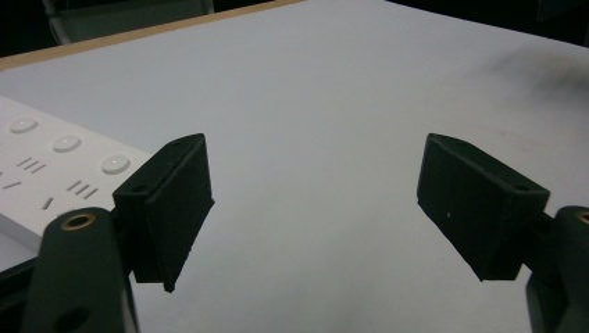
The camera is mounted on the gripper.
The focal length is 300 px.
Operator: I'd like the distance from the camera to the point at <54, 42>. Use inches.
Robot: 55.8 inches from the camera.
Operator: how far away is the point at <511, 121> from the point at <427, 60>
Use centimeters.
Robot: Straight line: 14.4 centimeters.
